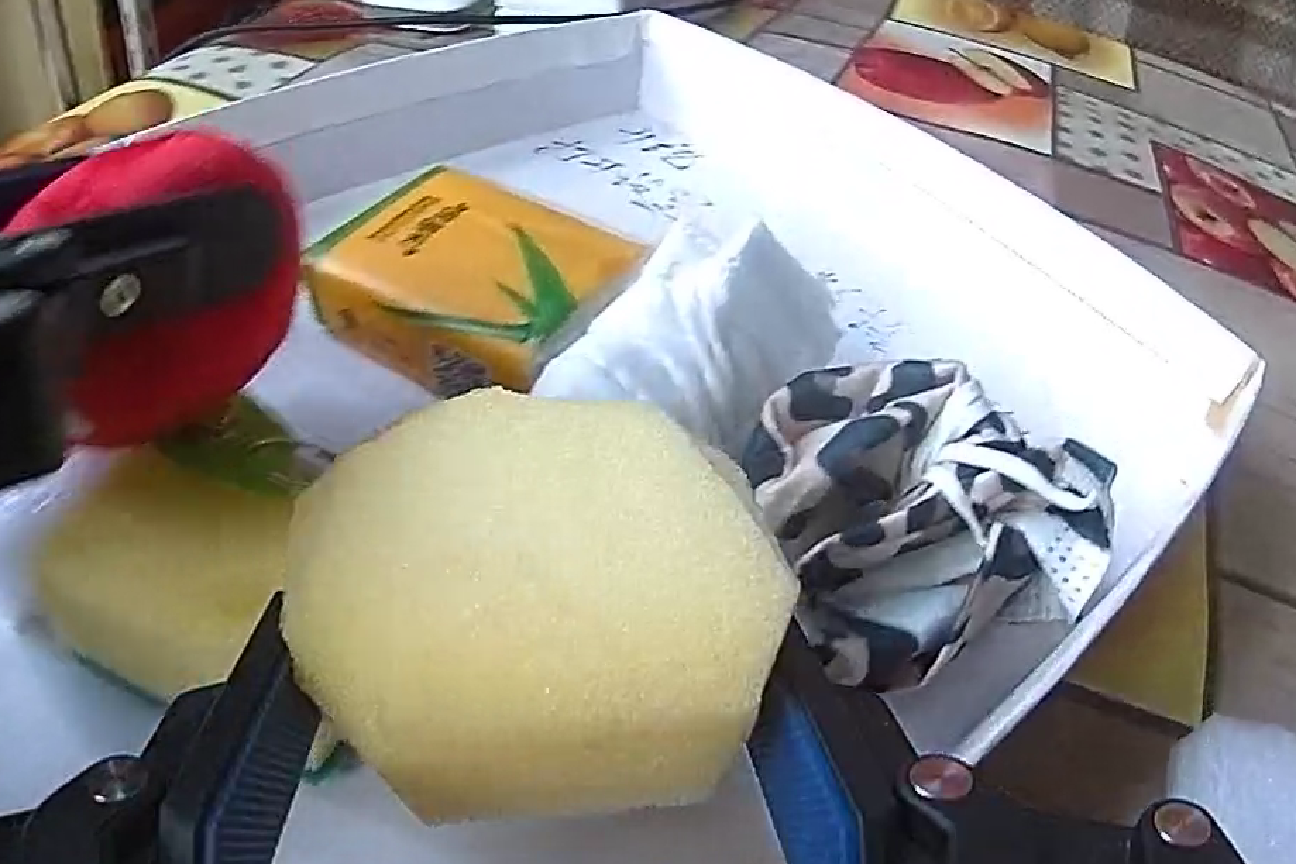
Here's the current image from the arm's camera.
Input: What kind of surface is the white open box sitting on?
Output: A fruit-patterned table covering
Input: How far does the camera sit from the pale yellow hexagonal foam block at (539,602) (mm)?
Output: 103 mm
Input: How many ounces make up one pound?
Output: 16 ounces
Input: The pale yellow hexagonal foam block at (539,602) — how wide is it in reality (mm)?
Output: 64 mm
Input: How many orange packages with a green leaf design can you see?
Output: Just one
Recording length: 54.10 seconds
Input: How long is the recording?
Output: The recording is 54.10 seconds long.
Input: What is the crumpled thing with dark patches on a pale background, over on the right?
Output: It is a bunched-up piece of patterned fabric.
